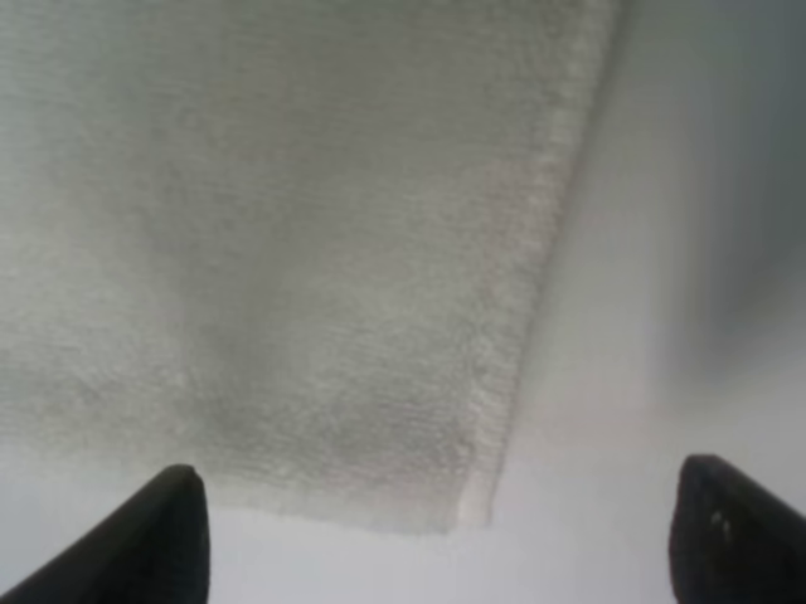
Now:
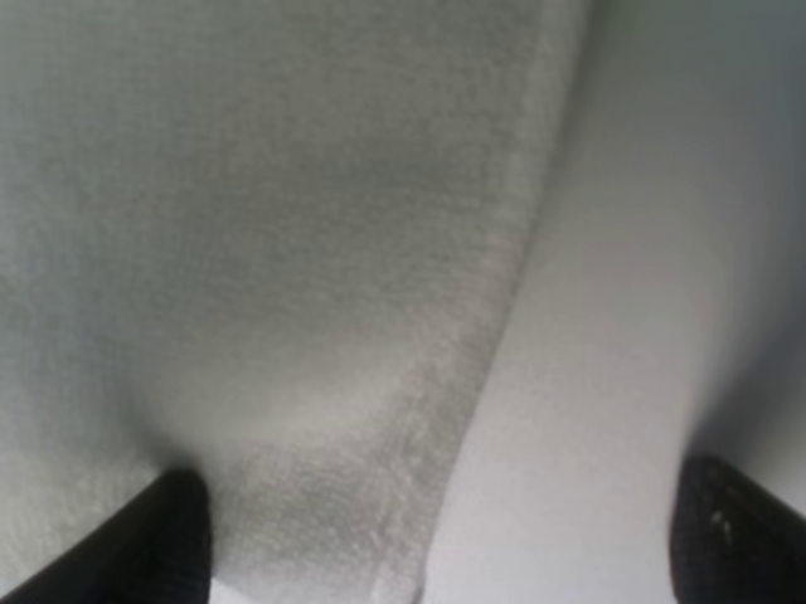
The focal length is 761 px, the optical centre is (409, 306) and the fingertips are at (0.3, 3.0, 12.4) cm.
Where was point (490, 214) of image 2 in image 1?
[536, 159]
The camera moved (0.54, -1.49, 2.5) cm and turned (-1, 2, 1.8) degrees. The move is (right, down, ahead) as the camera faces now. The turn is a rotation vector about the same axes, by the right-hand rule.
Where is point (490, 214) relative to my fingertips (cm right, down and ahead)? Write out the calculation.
Match in image 1: (536, 159)
Lens distortion: small
With the camera's turn undone = (536, 159) rotated by (1, -2, -1.8) degrees = (504, 142)
Parallax in y = 142 - 214 = -72 px
Pixels from centre = 142 - 306 = -164 px
Depth = (focal length * move down - pixels from centre * move ahead) / parallax = (761 * (-1.49) - (-164) * 2.5) / (-72) = (-1133.89 - (-410)) / (-72) = -723.89 / (-72) = 10.1 cm
Right of the camera = (x - centre x) * depth / focal length = (490 - 409) * 10.1 / 761 = 1.1 cm
Down from the camera = (y - centre y) * depth / focal length = (214 - 306) * 10.1 / 761 = -1.2 cm
Offset = (right, down, depth) - fingertips = (1.1, -1.2, 10.1) - (0.3, 3.0, 12.4) = (0.8, -4.2, -2.3) cm
Between the fingers? no
